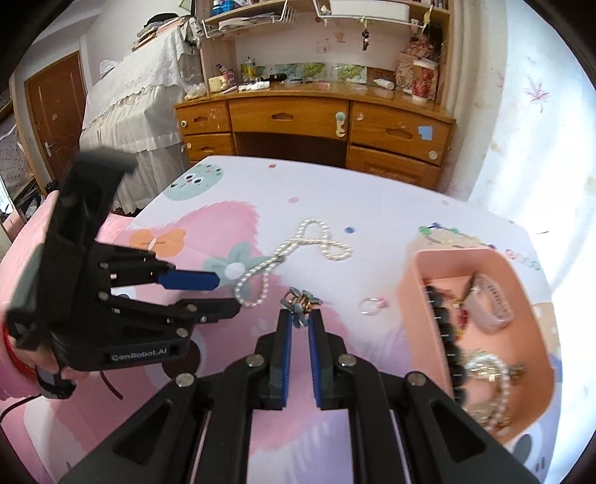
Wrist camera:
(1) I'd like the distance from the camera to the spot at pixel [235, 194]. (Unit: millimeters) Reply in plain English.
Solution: From the lens, the spot at pixel [235, 194] is about 318 millimeters away.
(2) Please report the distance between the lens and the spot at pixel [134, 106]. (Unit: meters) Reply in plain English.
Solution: The z-distance from the camera to the spot at pixel [134, 106] is 0.799 meters.
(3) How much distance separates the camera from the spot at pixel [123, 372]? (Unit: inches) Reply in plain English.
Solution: The spot at pixel [123, 372] appears at a camera distance of 5.8 inches.
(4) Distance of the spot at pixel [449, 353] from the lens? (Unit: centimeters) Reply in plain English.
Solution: The distance between the lens and the spot at pixel [449, 353] is 11.4 centimeters.
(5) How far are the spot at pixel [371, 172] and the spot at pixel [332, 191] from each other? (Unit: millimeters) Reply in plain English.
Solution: The distance of the spot at pixel [371, 172] from the spot at pixel [332, 191] is about 532 millimeters.
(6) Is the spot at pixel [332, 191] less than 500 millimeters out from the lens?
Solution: yes
